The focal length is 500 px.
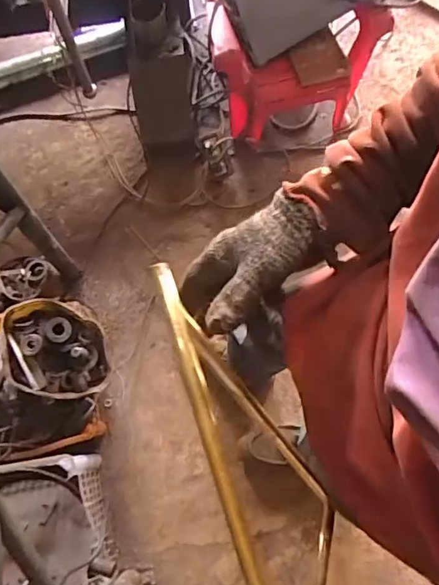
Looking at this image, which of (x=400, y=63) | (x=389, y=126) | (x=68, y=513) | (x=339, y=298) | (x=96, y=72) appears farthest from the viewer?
(x=400, y=63)

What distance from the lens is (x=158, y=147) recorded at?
4.479 ft

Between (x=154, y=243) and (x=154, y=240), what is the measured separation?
11 millimetres

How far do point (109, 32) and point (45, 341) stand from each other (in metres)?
0.762

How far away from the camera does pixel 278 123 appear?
4.711 feet

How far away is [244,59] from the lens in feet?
4.094

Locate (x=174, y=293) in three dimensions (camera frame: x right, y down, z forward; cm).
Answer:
(-3.9, 0.0, 41.7)

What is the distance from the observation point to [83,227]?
1.366 m

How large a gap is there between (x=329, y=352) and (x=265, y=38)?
1023mm

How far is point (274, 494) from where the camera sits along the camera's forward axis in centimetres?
121.2

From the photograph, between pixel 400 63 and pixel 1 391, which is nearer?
pixel 1 391

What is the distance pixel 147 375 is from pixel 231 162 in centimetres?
62.0

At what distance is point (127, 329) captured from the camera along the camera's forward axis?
131.3cm

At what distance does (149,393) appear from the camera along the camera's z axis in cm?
128.5

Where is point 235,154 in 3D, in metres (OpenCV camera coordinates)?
(0.039, -0.380, 1.369)

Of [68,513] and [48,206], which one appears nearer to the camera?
[68,513]

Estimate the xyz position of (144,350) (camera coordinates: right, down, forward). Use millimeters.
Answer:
(-205, 153, 1316)

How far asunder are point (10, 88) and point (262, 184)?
0.762 metres

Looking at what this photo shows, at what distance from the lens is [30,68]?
135.8cm

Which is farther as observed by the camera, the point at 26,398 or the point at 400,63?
the point at 400,63

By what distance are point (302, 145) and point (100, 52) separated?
610mm

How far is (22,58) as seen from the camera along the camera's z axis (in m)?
1.367

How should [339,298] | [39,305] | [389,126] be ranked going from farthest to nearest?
[39,305]
[339,298]
[389,126]
